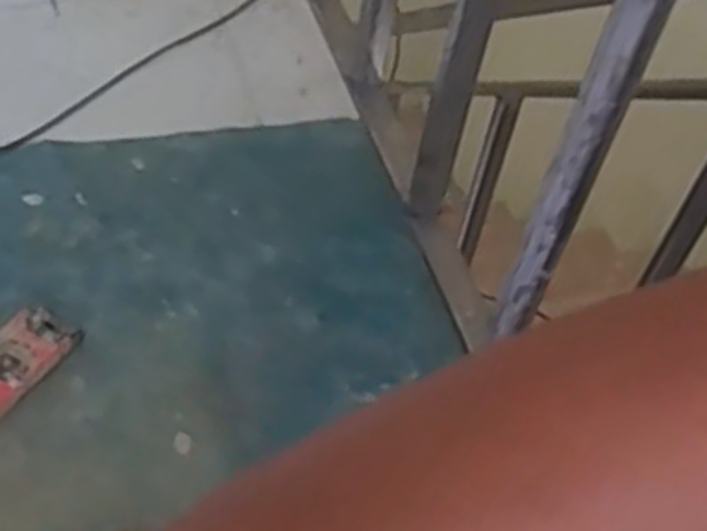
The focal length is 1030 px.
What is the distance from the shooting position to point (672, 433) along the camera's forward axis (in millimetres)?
216

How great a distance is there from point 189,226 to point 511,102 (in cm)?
45.6

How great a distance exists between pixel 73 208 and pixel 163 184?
0.11 metres

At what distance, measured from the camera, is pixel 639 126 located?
1.04 meters

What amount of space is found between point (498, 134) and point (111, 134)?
49.2cm

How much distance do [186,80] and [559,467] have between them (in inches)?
44.86

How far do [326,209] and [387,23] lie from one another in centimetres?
23.3

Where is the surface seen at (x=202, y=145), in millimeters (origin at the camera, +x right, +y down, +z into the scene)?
(-180, -142, 1220)

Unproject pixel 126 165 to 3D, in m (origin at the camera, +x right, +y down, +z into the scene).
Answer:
(-0.265, -0.116, 1.192)

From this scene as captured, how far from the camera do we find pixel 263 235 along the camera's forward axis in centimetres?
114.3

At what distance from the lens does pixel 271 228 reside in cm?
115.0

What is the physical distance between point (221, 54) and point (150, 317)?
425 mm

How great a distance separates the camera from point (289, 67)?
1.32 meters

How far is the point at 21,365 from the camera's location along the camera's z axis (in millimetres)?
988

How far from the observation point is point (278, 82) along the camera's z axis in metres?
1.30

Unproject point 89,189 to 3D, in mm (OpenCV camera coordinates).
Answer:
(-300, -86, 1159)

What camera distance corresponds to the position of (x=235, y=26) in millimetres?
1360

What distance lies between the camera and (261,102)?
1.28 m
